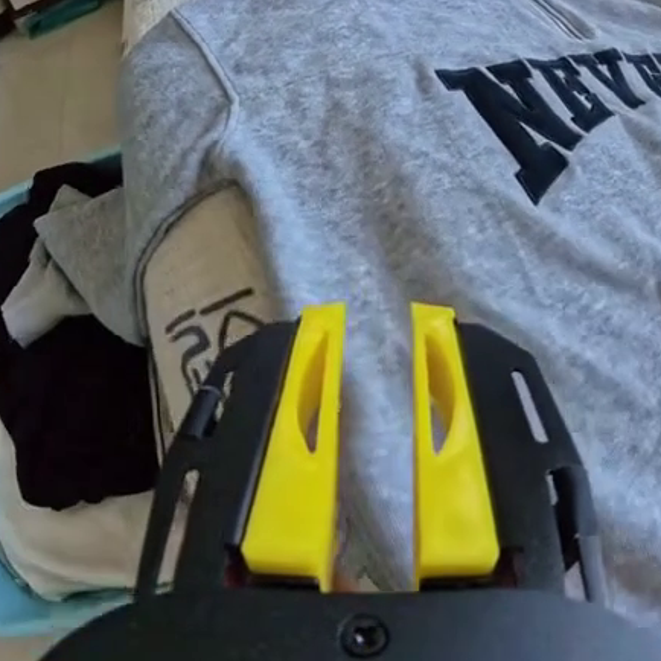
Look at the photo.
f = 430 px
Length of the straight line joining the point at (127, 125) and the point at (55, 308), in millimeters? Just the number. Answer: 218
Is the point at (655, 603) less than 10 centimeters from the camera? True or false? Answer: false
